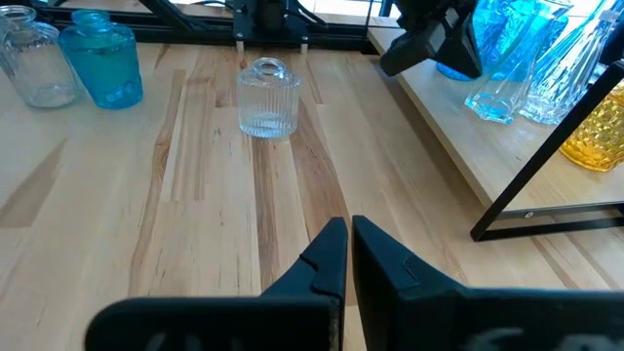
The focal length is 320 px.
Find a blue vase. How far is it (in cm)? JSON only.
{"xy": [98, 43], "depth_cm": 32.5}
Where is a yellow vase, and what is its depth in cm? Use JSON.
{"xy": [592, 146], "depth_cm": 32.3}
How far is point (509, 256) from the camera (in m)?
0.295
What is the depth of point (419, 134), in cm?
41.7
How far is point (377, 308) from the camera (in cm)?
7.0
